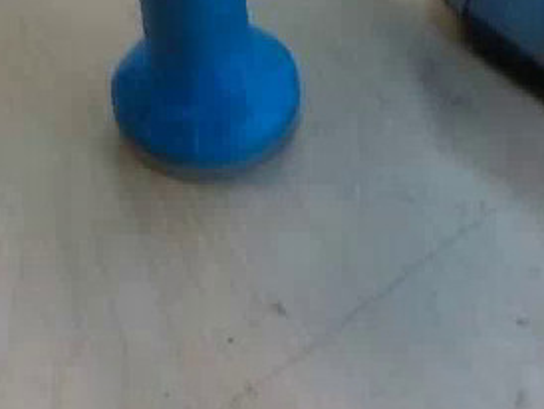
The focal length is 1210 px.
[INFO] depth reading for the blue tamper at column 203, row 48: 30 cm
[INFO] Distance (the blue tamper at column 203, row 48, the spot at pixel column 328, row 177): 5 cm
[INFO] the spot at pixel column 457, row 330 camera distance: 28 cm
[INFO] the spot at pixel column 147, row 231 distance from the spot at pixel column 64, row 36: 8 cm
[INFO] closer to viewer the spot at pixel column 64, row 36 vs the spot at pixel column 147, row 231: The spot at pixel column 147, row 231
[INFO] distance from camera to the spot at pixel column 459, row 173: 31 cm
